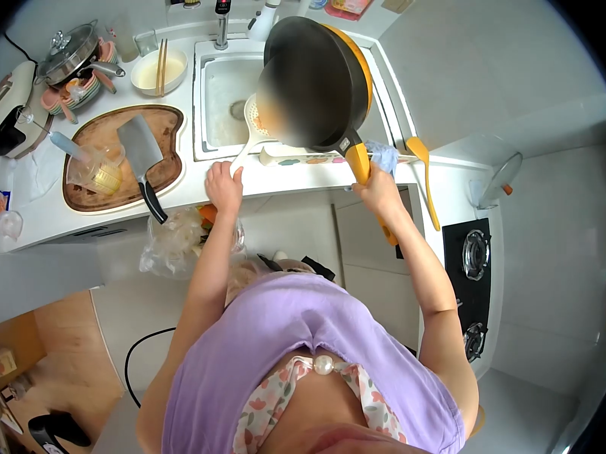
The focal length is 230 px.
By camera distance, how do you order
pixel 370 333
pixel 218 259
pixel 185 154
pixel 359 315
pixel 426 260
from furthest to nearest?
pixel 185 154 → pixel 218 259 → pixel 426 260 → pixel 359 315 → pixel 370 333

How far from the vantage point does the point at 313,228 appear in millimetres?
1436

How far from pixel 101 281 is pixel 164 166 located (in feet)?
3.695

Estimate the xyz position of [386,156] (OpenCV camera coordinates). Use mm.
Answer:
(220, -187, 570)

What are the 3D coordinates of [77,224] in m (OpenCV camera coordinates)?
(-0.598, -0.022, 0.402)

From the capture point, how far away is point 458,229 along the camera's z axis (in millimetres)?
814

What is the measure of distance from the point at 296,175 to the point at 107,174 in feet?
1.469

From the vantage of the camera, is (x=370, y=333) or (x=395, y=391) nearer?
(x=395, y=391)

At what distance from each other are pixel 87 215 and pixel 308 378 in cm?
61.9

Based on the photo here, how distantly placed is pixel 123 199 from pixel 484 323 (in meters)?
1.535

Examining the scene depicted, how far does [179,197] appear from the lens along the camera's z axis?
0.476 meters

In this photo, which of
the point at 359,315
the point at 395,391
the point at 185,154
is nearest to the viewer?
the point at 395,391

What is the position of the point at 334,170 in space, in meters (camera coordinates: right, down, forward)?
(0.084, -0.148, 0.594)

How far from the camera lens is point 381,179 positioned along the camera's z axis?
1.241 feet

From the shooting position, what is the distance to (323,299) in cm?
31.9

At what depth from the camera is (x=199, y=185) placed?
50.0 cm

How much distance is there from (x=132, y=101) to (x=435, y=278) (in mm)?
810

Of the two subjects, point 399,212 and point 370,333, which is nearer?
point 370,333

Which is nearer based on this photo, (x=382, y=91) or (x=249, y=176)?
(x=249, y=176)

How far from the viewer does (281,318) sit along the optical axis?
28.2 cm

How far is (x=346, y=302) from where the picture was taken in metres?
0.310

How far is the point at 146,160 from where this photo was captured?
19.24 inches

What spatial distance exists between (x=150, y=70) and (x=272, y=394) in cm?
70.0
